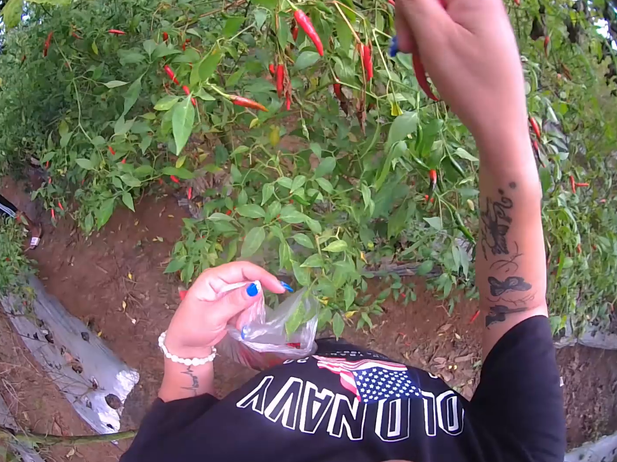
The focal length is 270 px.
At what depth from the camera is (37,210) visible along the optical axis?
1970mm

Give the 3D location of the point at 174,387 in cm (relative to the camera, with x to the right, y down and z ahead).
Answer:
(-15.9, 19.2, 25.6)

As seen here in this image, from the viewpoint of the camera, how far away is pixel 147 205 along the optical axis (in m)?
1.65

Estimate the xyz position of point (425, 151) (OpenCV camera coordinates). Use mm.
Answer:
(146, -98, 298)

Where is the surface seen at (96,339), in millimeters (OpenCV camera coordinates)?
(-1318, 684, 1189)

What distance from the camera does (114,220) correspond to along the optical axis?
5.545ft

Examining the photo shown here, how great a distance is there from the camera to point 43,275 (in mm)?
1394

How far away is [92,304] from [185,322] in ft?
6.11

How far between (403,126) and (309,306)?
23.9 centimetres

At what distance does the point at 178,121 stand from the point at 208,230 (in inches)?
11.84

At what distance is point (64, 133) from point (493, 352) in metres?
0.75

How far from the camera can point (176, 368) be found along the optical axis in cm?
25.4

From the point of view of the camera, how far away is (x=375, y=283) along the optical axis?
0.78 meters

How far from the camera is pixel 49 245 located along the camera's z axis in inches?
68.15

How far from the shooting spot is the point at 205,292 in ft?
0.73

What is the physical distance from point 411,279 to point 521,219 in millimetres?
1349

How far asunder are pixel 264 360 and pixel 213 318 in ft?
0.51

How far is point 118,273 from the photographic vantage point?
61.28 inches
